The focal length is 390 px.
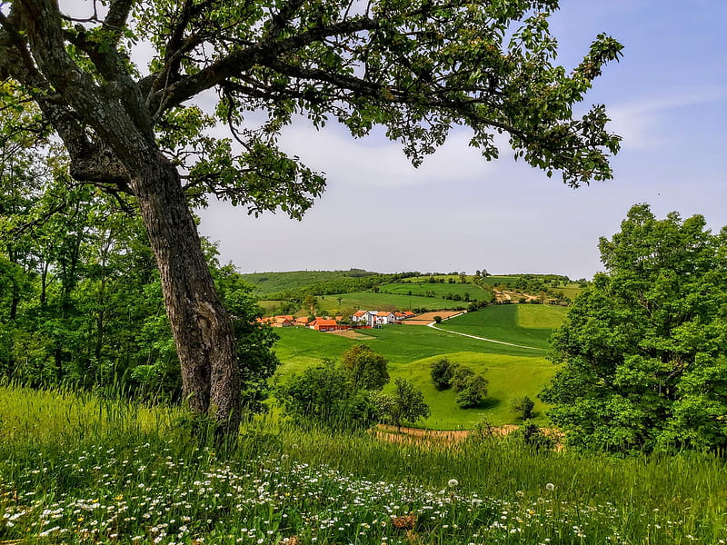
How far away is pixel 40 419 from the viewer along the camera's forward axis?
496cm

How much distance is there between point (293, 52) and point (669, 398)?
27.5 metres

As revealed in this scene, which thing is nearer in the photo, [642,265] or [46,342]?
[46,342]

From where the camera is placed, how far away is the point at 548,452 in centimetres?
706

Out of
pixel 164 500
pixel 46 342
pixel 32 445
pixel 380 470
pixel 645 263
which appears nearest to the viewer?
pixel 164 500

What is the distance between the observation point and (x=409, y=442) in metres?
6.67

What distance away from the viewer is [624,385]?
2358cm

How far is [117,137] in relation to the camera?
16.5 ft

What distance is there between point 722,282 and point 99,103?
2875 centimetres

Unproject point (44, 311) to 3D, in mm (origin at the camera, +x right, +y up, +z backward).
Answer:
(-17384, -2108, -21516)

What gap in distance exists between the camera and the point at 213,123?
397 inches

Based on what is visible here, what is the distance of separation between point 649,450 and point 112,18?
29.6m

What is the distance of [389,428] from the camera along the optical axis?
7.63 meters

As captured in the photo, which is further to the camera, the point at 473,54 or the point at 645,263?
the point at 645,263

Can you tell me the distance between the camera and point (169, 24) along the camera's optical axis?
24.4 feet

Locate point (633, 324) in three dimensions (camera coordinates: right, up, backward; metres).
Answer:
(16.14, -3.12, -23.53)

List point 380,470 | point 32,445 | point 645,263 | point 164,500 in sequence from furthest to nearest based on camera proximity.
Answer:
point 645,263, point 380,470, point 32,445, point 164,500

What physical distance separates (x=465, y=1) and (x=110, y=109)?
4960 mm

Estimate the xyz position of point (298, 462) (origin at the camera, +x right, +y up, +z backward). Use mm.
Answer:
(-746, -2186, -4527)

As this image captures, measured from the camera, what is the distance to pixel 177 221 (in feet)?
17.1

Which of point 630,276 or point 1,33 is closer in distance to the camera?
point 1,33

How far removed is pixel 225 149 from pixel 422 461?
7453mm

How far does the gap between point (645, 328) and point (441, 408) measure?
4477 cm
